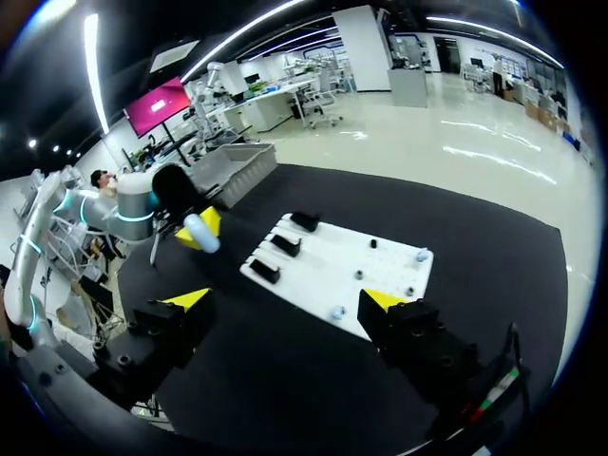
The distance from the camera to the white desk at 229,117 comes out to three thousand five hundred nine millimetres.
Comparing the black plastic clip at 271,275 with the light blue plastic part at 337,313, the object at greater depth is the black plastic clip.
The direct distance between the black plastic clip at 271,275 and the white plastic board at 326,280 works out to eighty-six millimetres.
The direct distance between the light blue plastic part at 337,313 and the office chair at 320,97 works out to three thousand three hundred fifty-four millimetres.
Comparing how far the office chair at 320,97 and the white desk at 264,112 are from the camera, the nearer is the office chair.
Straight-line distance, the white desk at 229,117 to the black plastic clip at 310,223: four thousand fourteen millimetres.
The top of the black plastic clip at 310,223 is thirty-one millimetres above the table.
